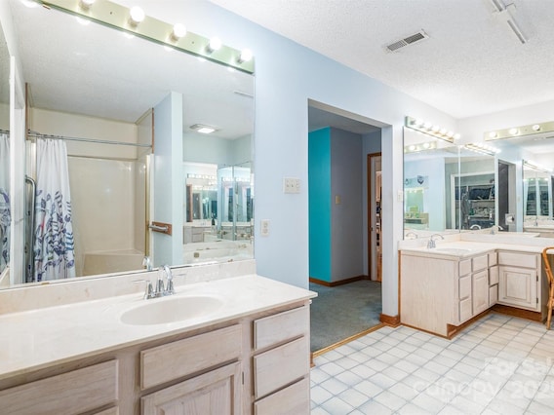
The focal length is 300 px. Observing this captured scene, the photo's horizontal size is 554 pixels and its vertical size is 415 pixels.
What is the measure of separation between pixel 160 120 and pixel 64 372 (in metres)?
1.27

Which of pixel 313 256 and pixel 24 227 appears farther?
pixel 313 256

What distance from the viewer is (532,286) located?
122 inches

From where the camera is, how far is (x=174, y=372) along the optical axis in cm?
107

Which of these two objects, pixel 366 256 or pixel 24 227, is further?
pixel 366 256

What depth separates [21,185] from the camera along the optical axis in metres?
1.29

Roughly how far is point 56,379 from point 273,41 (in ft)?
7.15

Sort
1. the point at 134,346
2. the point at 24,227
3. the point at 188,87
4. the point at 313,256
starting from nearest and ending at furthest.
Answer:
the point at 134,346 < the point at 24,227 < the point at 188,87 < the point at 313,256

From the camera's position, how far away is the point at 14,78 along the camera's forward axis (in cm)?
122

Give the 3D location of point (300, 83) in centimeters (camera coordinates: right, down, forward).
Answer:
(18, -94, 229)

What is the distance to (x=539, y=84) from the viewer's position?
120 inches

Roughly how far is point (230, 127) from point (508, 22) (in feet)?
6.32

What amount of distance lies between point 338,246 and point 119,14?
4029 mm

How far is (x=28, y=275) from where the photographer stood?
131cm

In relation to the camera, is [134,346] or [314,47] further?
[314,47]

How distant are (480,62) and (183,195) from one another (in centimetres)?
271

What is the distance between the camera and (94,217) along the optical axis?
1.48 metres

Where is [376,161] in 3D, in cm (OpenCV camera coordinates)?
(167, -77, 506)

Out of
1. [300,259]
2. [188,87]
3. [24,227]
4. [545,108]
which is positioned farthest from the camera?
[545,108]

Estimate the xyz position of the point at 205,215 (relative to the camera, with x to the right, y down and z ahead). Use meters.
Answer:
(-0.44, 0.05, 1.86)

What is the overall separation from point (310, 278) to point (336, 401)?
3.06 metres

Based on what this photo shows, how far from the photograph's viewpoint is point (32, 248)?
1343mm

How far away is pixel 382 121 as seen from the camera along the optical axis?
9.93ft
